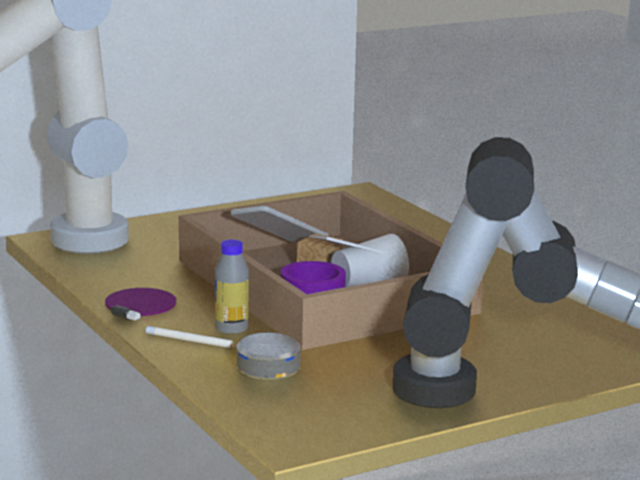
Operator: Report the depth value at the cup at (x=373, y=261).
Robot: I'd say 2.30 meters.
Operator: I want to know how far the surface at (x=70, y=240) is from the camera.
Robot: The surface at (x=70, y=240) sits about 2.46 meters away.
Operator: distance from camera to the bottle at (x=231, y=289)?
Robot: The camera is 2.15 meters from the bottle at (x=231, y=289).
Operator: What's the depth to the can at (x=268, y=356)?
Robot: I'd estimate 2.02 meters.
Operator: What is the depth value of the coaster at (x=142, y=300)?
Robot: The camera is 2.27 meters from the coaster at (x=142, y=300).
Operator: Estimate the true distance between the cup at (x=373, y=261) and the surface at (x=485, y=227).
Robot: Straight line: 0.42 meters.
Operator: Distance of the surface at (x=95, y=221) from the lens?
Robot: Around 2.48 meters.
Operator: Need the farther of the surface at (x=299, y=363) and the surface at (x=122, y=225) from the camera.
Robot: I think the surface at (x=122, y=225).
